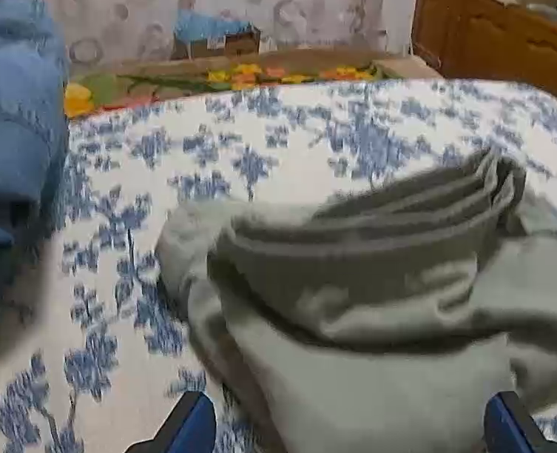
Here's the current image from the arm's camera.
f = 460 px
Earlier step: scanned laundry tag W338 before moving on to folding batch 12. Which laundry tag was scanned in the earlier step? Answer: Tag W338.
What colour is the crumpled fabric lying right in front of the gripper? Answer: It is a greyish green.
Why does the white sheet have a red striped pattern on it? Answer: The white sheet actually has a blue floral pattern, not red stripes.
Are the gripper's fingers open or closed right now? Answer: The gripper is open, with its two fingers spread wide apart.
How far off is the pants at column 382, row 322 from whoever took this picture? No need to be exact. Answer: 0.14 meters.
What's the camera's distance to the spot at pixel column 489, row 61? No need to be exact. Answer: 1.61 meters.
